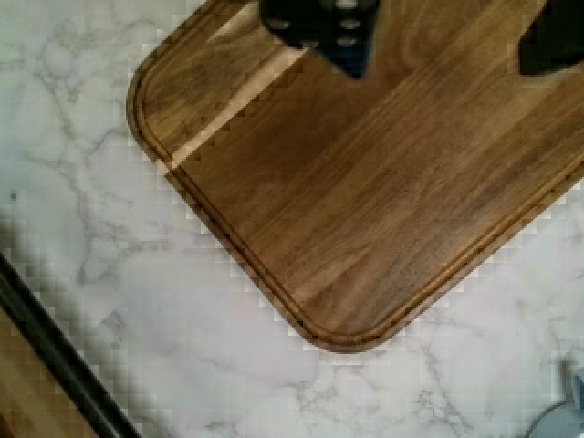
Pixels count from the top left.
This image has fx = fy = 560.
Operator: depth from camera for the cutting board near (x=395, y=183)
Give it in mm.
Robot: 452 mm
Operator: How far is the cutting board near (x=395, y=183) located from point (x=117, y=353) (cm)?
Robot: 27.6 cm
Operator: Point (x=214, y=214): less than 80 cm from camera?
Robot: yes
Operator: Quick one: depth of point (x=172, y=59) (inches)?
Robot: 19.5 in
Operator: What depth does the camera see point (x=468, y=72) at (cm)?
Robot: 44.8 cm
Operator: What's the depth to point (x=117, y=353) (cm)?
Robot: 49.5 cm
